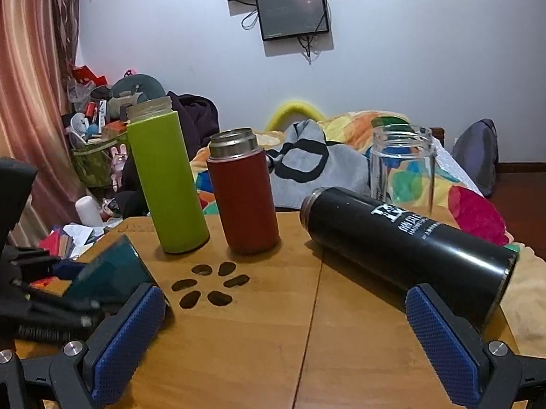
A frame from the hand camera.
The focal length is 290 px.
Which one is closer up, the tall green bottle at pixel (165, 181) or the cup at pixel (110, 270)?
The cup
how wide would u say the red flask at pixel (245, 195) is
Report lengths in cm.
5.9 cm
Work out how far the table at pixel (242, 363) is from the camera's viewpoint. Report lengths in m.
0.182 m
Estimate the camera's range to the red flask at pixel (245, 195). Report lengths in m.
0.284 m
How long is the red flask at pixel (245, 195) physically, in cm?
13.3 cm
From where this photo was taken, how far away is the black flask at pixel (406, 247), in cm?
19.7 cm
